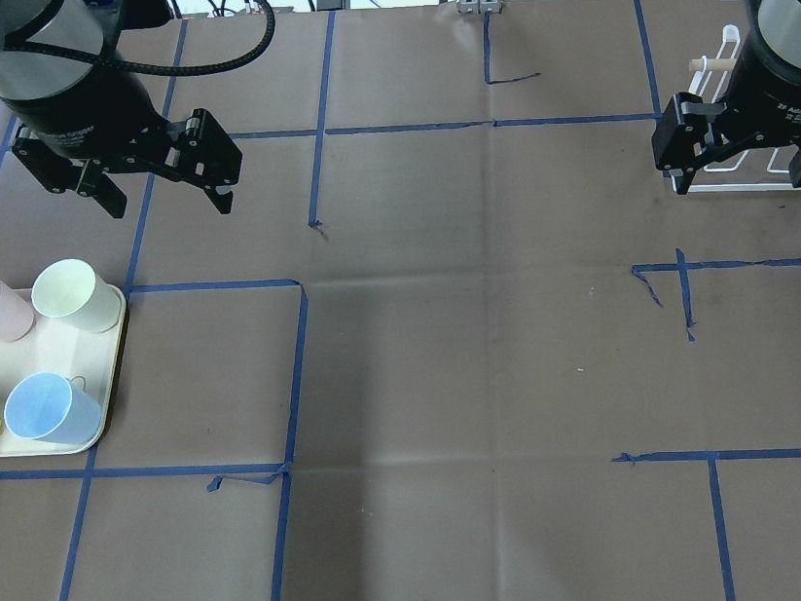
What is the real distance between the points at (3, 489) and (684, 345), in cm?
83.1
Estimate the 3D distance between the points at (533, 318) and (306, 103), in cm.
48.3
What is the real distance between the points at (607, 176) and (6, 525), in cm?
85.5
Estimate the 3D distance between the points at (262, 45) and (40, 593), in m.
0.811
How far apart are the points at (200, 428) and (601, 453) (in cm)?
48.2
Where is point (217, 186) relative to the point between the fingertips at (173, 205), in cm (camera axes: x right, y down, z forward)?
5.0, -1.0, -3.6
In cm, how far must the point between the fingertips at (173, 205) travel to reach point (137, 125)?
12.5
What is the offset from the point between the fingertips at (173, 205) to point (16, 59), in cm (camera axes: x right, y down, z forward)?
0.1, -5.7, -19.7
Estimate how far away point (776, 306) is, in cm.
84.4
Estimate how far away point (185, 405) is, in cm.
83.3
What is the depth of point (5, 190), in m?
0.986
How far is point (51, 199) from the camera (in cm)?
98.1
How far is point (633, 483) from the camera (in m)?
0.768
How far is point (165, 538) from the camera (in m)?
0.771
